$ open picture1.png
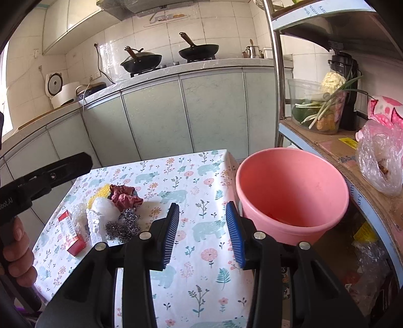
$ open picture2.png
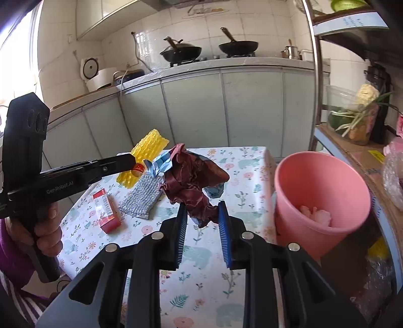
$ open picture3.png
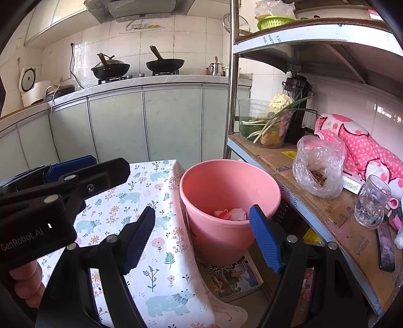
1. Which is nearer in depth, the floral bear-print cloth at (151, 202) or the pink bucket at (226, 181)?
The floral bear-print cloth
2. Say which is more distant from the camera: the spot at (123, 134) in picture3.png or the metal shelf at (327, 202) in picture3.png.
The spot at (123, 134) in picture3.png
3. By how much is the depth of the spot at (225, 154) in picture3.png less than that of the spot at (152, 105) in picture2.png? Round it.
30 cm
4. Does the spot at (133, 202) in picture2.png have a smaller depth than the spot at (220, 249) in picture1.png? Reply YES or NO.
NO
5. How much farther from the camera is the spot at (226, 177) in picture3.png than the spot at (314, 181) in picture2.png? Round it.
11 cm
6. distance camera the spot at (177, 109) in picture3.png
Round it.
98 cm
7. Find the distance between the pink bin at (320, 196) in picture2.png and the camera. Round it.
33 cm
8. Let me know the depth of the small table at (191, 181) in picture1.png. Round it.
34 cm
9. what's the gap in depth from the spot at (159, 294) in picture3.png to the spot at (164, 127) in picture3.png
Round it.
86 cm
